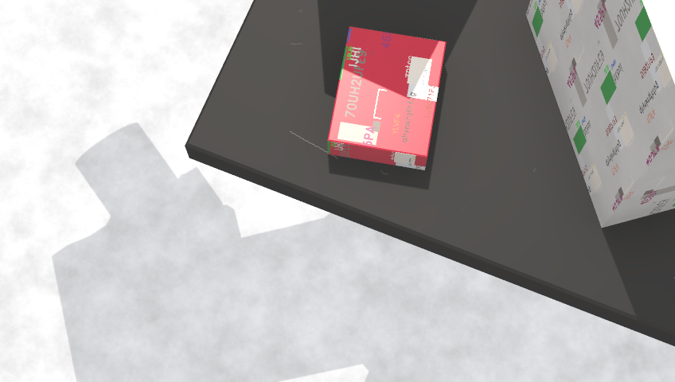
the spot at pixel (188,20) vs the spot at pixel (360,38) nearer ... the spot at pixel (360,38)
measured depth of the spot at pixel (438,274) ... 1.7 m
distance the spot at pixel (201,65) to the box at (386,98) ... 1.1 m
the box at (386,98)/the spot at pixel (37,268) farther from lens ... the spot at pixel (37,268)
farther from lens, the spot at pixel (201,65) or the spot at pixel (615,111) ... the spot at pixel (201,65)
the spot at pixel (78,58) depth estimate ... 1.8 m
